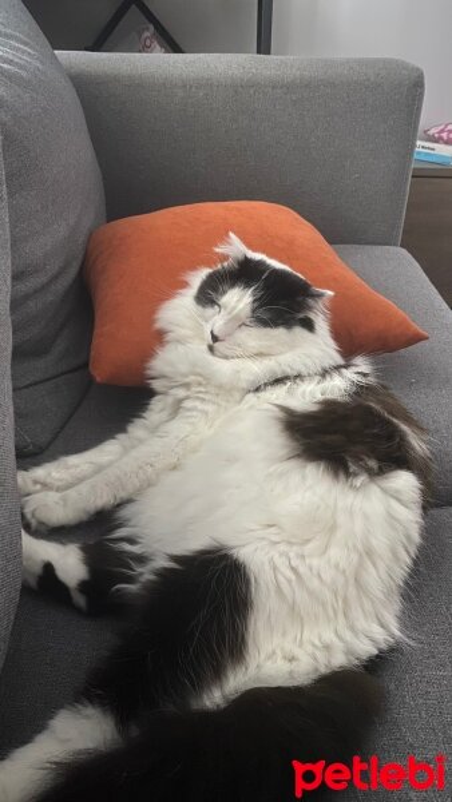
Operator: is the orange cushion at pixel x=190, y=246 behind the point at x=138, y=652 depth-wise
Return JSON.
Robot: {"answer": true}
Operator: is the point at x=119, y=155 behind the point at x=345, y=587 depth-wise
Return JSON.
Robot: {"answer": true}
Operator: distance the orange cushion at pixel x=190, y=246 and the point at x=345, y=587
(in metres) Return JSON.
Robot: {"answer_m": 0.47}
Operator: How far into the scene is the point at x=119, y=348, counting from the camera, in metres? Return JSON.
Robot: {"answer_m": 0.86}
